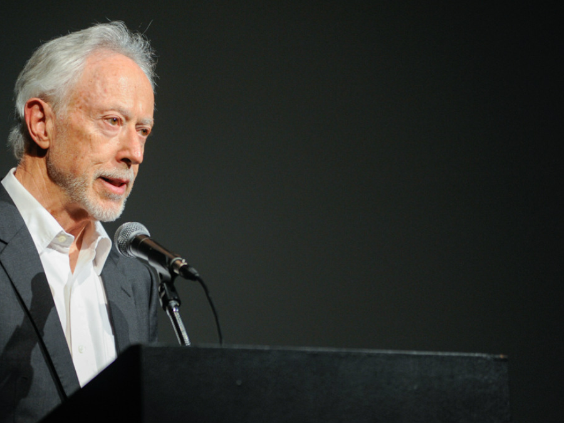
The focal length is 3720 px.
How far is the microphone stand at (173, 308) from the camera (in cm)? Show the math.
Edges: (164, 272), (180, 345)
Actual span across the view ~ 9.2 cm
Span in the image = sqrt((180 - 164)**2 + (345 - 272)**2) = 75 px
Distance = focal length * actual span / span in the image = 3720 * 9.2 / 75 = 456.3 cm
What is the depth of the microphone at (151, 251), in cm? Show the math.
Edges: (114, 239), (200, 276)
Actual span across the view ~ 11.6 cm
Span in the image = sqrt((200 - 114)**2 + (276 - 239)**2) = 94 px
Distance = focal length * actual span / span in the image = 3720 * 11.6 / 94 = 459.1 cm
